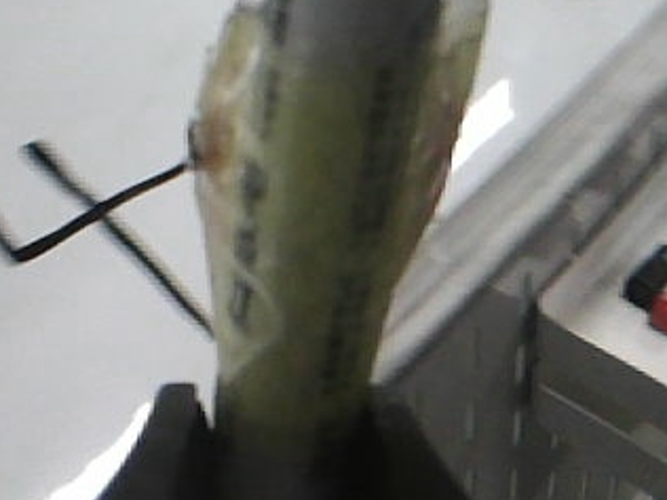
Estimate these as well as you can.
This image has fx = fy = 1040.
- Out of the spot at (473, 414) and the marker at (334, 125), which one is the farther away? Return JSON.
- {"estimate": "spot at (473, 414)"}
